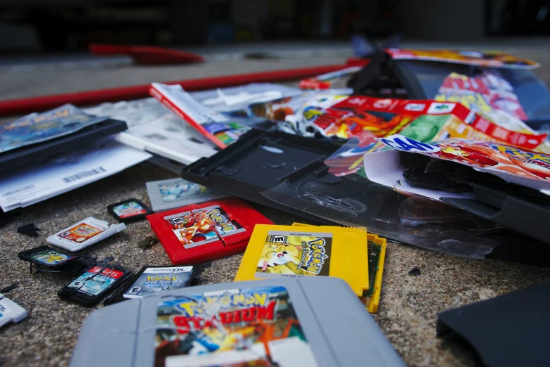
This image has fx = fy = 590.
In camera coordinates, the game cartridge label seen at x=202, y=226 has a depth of 34.2 cm.
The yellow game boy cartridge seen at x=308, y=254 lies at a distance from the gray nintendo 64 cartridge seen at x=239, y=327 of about 6.9 cm.
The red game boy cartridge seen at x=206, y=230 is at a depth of 33.9 cm.
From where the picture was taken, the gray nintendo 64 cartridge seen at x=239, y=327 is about 24.7 cm away.
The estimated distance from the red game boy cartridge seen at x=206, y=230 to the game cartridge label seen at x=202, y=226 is 0.5 cm.
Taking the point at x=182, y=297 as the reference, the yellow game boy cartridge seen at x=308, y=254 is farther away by 4.3 cm.
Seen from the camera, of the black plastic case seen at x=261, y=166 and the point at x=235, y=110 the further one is the point at x=235, y=110.
